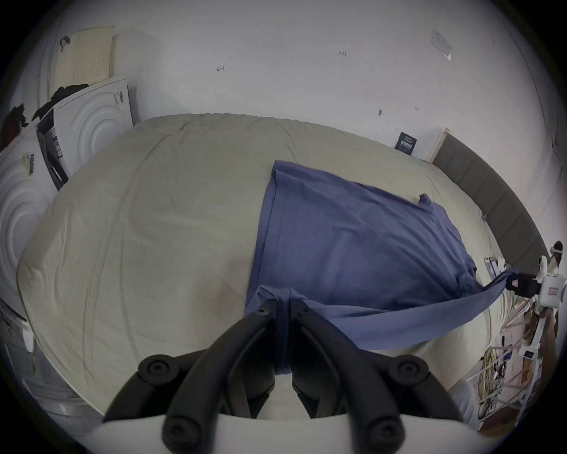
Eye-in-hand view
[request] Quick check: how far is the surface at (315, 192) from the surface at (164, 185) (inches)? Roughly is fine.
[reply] 13in
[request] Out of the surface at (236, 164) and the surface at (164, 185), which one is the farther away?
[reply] the surface at (236, 164)
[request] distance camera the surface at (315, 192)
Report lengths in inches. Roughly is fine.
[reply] 13in
